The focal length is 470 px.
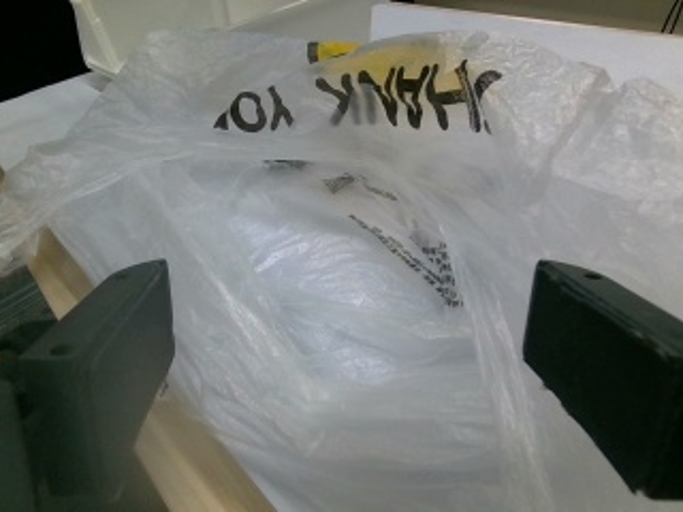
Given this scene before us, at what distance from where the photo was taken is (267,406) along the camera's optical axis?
0.18 metres

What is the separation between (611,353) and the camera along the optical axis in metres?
0.08

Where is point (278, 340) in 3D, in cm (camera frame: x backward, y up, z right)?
(-20.1, -3.7, -2.8)

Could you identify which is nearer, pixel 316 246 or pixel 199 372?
pixel 199 372

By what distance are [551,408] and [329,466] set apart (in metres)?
0.08

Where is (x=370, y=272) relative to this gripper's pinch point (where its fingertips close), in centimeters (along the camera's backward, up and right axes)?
(-11.0, -0.1, 1.3)

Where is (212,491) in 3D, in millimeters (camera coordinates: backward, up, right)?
(-169, -88, -48)

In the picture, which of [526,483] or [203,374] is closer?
[526,483]

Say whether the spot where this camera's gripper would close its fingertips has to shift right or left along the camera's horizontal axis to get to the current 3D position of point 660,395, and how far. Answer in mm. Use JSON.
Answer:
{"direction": "right", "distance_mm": 44}

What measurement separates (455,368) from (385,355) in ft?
0.09

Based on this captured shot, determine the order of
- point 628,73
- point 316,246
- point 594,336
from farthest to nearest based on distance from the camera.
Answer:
point 628,73 → point 316,246 → point 594,336

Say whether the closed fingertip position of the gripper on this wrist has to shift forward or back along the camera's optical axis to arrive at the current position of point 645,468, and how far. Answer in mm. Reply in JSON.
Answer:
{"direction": "back", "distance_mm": 42}

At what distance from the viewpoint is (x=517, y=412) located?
17.1 cm

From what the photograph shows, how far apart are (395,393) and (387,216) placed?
0.09 m

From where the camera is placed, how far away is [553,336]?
0.09 meters

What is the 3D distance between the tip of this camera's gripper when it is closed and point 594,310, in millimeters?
53

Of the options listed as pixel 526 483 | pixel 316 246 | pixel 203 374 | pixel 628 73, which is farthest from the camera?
pixel 628 73

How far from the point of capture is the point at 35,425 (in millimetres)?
58

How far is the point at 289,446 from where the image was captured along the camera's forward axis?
0.567 ft

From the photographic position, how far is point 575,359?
0.278 feet

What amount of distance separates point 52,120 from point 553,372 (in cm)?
50.1

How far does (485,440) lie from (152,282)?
131 mm

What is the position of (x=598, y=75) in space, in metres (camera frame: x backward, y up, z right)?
(-0.149, 0.056, 0.079)

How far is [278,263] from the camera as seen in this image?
23.3cm

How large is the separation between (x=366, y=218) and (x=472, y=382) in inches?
3.80

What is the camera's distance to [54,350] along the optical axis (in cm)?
6.2

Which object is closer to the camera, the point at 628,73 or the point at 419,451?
the point at 419,451
